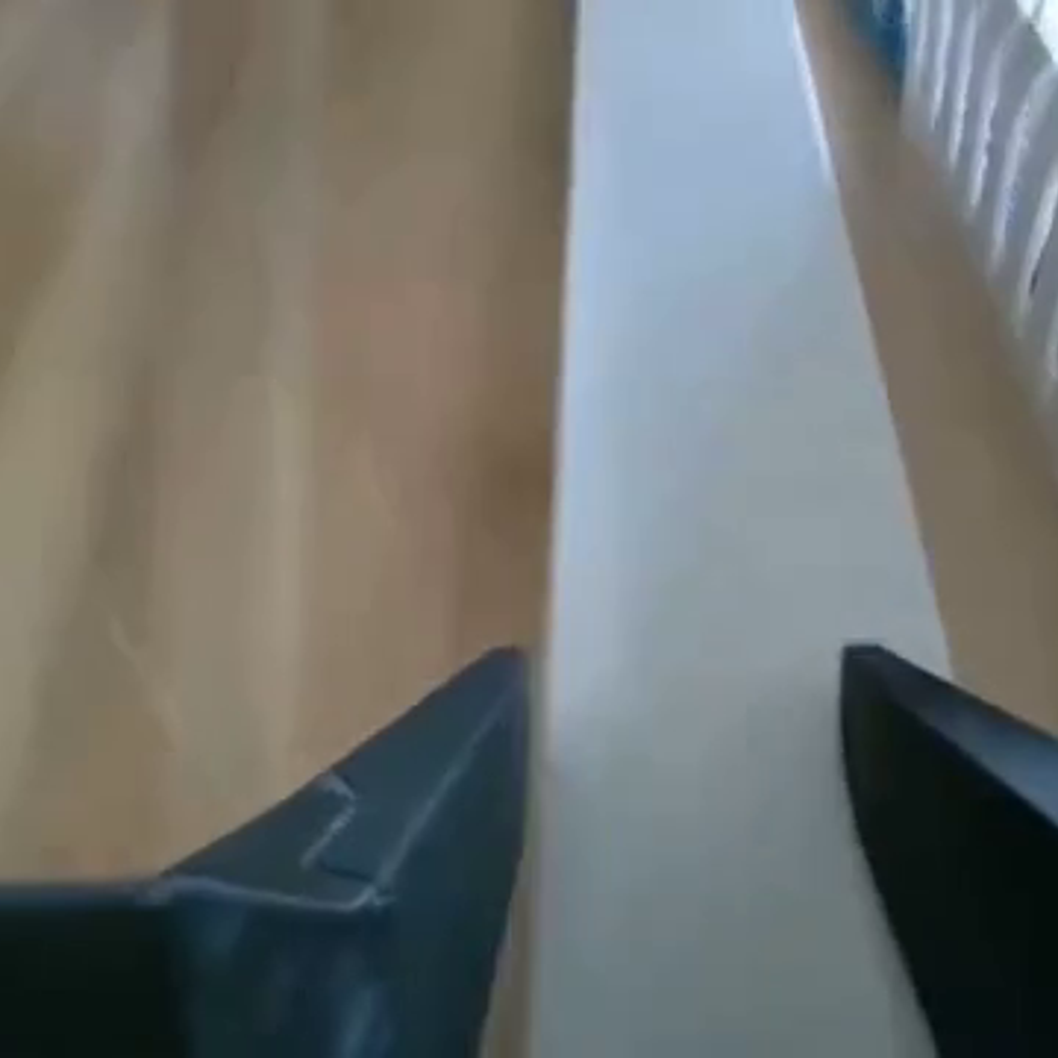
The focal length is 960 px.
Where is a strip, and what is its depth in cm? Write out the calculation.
Location: (712, 468)
Endpoints: (557, 525), (918, 538)
Apparent span = √((918 - 557)² + (538 - 525)²) = 361 px
Actual span ≈ 4.3 cm
Distance from the camera = focal length · actual span / apparent span = 960 · 4.3 / 361 = 11.4 cm
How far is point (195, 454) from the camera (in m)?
0.164
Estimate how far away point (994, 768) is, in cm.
7.4
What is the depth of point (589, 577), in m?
0.112
